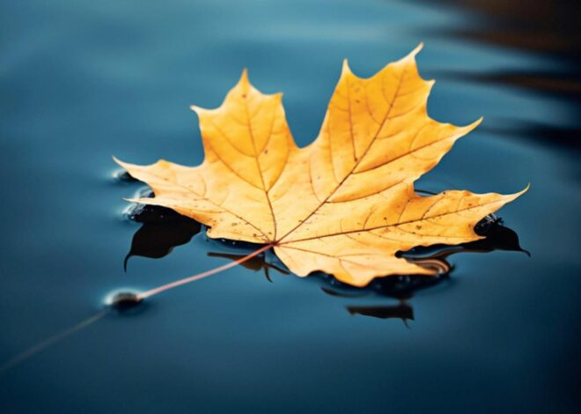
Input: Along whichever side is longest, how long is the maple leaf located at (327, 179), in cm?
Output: 12.6
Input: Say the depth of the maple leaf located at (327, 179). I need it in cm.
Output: 32.0
